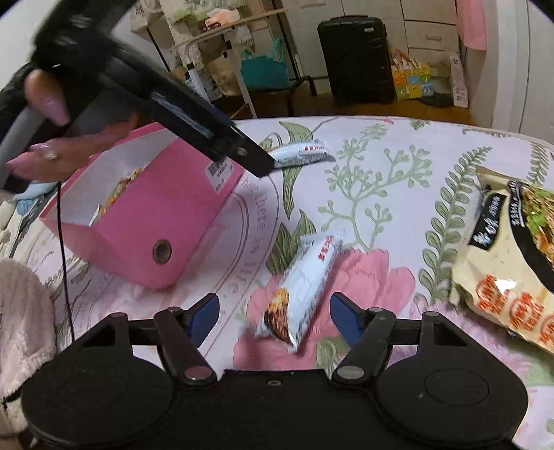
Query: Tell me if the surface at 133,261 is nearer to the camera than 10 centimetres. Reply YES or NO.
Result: NO
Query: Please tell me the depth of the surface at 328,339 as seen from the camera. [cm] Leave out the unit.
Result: 17.7
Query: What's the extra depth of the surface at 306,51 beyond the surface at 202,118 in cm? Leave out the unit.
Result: 116.5
